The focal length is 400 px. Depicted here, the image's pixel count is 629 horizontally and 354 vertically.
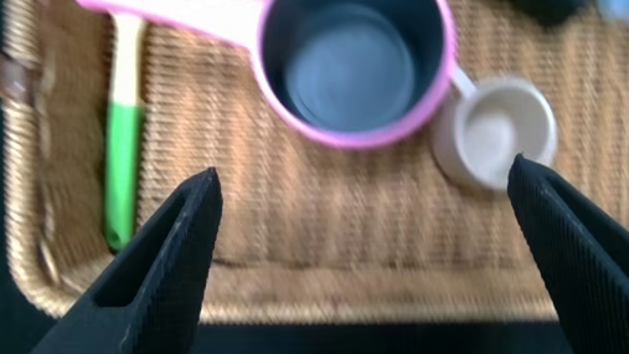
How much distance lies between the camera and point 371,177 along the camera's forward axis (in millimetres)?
239

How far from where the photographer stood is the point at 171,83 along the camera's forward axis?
0.23 meters

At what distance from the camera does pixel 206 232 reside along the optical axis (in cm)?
10.7

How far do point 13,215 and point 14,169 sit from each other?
18mm

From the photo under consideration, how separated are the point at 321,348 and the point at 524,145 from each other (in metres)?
0.17

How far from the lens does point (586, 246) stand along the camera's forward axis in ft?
0.26

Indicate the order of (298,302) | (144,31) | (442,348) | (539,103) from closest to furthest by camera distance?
(298,302) → (539,103) → (144,31) → (442,348)

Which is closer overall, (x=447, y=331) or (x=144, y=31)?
(x=144, y=31)

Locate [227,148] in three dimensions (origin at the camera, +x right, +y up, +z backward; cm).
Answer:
(-4.9, 1.6, -23.3)

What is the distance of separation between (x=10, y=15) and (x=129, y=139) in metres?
0.07

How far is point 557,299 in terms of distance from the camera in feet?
0.31

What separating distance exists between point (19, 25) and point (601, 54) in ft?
1.02

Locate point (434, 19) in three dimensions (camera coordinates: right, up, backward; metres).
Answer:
(0.056, 0.072, -0.184)

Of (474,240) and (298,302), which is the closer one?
(298,302)

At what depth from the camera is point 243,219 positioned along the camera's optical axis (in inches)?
9.23

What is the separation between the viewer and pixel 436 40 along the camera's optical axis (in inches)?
7.42

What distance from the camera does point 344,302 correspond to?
17.9 centimetres

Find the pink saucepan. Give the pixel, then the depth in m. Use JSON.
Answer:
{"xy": [355, 52], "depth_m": 0.218}
